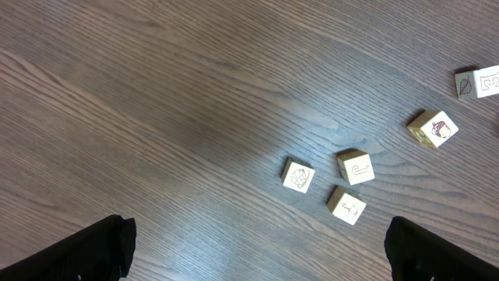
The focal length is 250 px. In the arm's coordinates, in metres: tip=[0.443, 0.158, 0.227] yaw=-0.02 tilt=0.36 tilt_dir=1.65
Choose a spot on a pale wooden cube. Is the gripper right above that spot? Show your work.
Pale wooden cube: pixel (477, 83)
Spot straight below the gripper: (256, 150)
Gap right in the picture ≈ 0.238 m
Gap up in the picture ≈ 0.083 m
Picture right, in the arm's axes = (cos(yaw), sin(yaw)) = (cos(-0.02), sin(-0.02)) = (1.000, -0.020)
Picture up, in the arm's axes = (-sin(yaw), cos(yaw)) = (0.020, 1.000)
Move = gap right × picture right + gap up × picture up = 0.238 × (1.000, -0.020) + 0.083 × (0.020, 1.000) = (0.240, 0.078) m
Target = tip + move = (0.443, 0.158) + (0.240, 0.078) = (0.683, 0.236) m
Distance to move = √(0.240² + 0.078²) = 0.252 m
Lined up (within 0.02 m)? 0.252 ≥ 0.02, so no
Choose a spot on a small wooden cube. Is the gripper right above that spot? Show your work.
Small wooden cube: pixel (345, 206)
Spot straight below the gripper: (256, 150)
Gap right in the picture ≈ 0.106 m
Gap up in the picture ≈ -0.061 m
Picture right, in the arm's axes = (cos(yaw), sin(yaw)) = (cos(-0.02), sin(-0.02)) = (1.000, -0.020)
Picture up, in the arm's axes = (-sin(yaw), cos(yaw)) = (0.020, 1.000)
Move = gap right × picture right + gap up × picture up = 0.106 × (1.000, -0.020) + (-0.061) × (0.020, 1.000) = (0.105, -0.063) m
Target = tip + move = (0.443, 0.158) + (0.105, -0.063) = (0.548, 0.095) m
Distance to move = √(0.105² + (-0.063)²) = 0.122 m
Lined up (within 0.02 m)? 0.122 ≥ 0.02, so no
